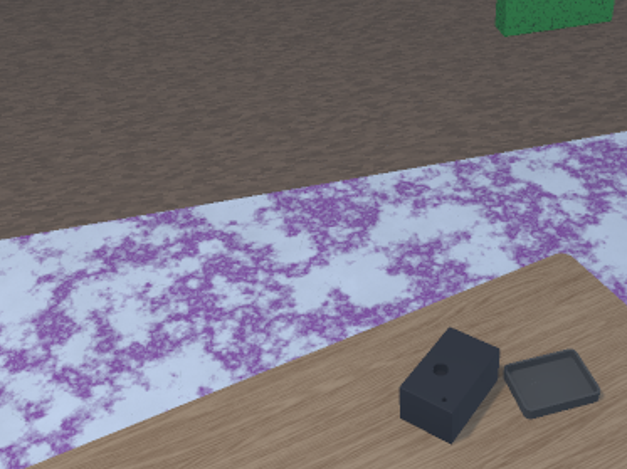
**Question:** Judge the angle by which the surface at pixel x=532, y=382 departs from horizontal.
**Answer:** Approx. 0 degrees.

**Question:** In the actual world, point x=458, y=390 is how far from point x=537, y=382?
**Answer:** Approx. 3.7 inches.

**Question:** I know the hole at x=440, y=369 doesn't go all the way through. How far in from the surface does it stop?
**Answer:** Approx. 0.3 inches.

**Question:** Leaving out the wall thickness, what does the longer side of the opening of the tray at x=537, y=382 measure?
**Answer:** Approx. 2.6 inches.

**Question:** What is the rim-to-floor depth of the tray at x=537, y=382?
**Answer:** Approx. 0.4 inches.

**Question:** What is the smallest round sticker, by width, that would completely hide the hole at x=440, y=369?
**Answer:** Approx. 0.5 inches.

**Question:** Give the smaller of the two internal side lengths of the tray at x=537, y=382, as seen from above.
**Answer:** Approx. 2.0 inches.

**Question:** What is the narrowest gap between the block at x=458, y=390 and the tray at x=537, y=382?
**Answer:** Approx. 0.2 inches.

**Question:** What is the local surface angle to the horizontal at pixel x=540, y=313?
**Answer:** Approx. 0 degrees.

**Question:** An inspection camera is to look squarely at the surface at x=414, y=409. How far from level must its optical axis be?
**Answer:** Approx. 0 degrees.

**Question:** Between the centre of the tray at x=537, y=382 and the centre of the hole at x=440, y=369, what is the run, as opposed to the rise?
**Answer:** Approx. 3.9 inches.

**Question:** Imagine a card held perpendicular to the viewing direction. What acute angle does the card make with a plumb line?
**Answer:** Approx. 38 degrees.

